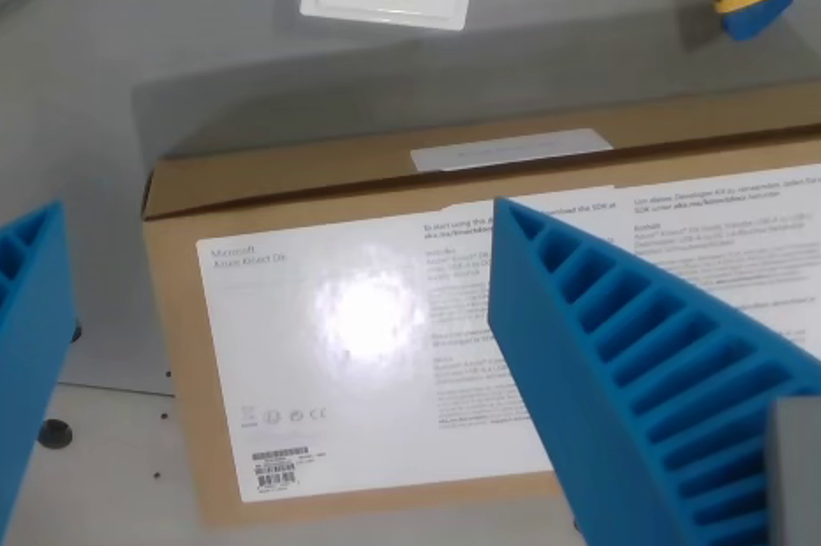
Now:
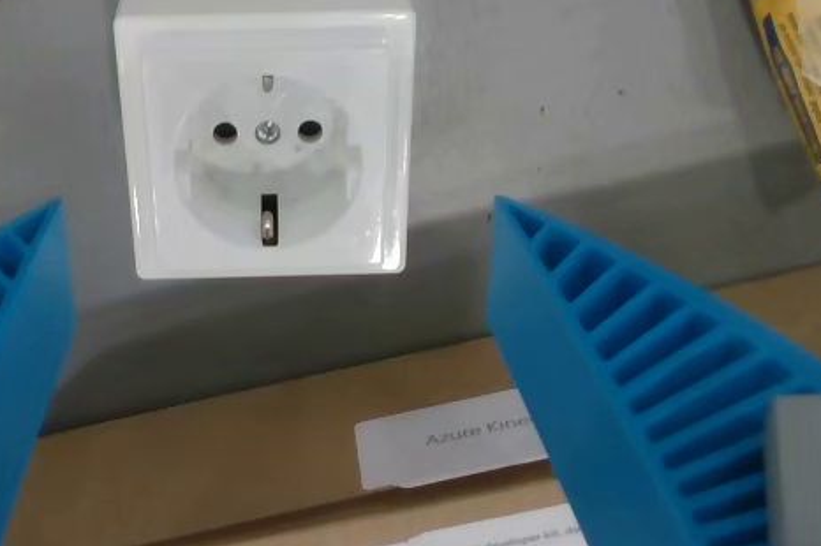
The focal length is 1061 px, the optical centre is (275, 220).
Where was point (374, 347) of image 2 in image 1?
[419, 121]
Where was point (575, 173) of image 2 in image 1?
[566, 9]
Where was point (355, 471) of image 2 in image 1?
[411, 166]
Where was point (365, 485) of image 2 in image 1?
[419, 168]
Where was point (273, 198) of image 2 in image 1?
out of view
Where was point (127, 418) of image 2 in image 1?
[247, 152]
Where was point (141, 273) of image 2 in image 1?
[304, 10]
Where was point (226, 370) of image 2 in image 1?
[318, 126]
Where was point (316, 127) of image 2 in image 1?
out of view
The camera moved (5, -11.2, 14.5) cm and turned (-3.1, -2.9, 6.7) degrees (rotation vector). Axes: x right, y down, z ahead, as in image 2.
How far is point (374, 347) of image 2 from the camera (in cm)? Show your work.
Match in image 1: (419, 121)
Lens distortion: small
Corrected for the turn = (419, 121) rotated by (3.1, 2.9, -6.7) degrees = (459, 42)
Shift in y = 42 - 347 = -305 px
Pixels from centre = 42 - 220 = -178 px
Depth = (focal length · move down - pixels from centre · move ahead) / shift = (1061 · (-11.2) - (-178) · 14.5) / (-305) = (-11883.2 - (-2581)) / (-305) = -9302.2 / (-305) = 30.5 cm
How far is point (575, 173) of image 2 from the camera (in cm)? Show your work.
Match in image 1: (566, 9)
Lens distortion: small
Corrected for the turn = (566, 9) rotated by (3.1, 2.9, -6.7) degrees = (598, -92)
Shift in y = -92 - 173 = -265 px
Pixels from centre = -92 - 220 = -312 px
Depth = (focal length · move down - pixels from centre · move ahead) / shift = (1061 · (-11.2) - (-312) · 14.5) / (-265) = (-11883.2 - (-4524)) / (-265) = -7359.2 / (-265) = 27.8 cm
